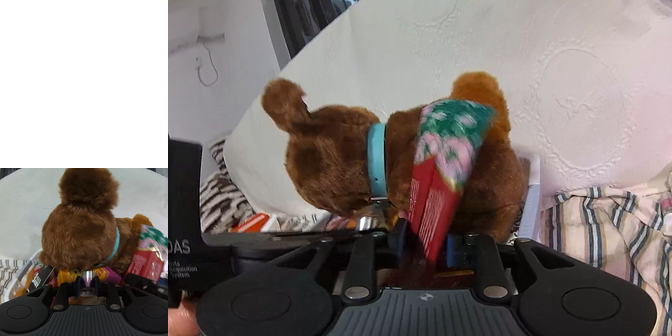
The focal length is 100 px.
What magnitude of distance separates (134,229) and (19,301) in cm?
18.1

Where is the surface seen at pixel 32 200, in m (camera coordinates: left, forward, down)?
(0.210, 0.303, -0.211)

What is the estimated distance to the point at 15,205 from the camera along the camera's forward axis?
1.001ft

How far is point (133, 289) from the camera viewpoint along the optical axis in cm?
7.8

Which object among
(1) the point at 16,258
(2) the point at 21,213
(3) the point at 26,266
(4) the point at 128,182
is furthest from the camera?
(1) the point at 16,258

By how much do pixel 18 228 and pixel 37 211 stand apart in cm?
12.0

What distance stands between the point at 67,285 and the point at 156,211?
43.9 cm

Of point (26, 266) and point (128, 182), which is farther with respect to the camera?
point (128, 182)

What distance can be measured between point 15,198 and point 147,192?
56.6 centimetres

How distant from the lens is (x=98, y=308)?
0.06 metres

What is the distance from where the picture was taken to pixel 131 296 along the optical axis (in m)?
0.07

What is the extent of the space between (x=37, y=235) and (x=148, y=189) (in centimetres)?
50.2

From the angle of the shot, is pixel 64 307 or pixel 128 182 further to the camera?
pixel 128 182

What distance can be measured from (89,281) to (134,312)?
73mm

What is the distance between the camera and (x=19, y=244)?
0.37m

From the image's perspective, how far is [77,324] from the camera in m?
0.04

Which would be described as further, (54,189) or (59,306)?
(54,189)

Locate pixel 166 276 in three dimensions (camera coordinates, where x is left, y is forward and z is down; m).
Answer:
(-0.371, 0.303, 0.106)

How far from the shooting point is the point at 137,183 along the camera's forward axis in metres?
0.27

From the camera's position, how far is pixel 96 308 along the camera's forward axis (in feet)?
0.19

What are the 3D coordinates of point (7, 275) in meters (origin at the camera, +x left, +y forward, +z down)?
(0.373, 0.345, 0.110)

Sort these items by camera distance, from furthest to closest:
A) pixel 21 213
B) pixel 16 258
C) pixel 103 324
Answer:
pixel 16 258, pixel 21 213, pixel 103 324

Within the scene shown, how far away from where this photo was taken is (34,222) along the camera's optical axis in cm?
33.8
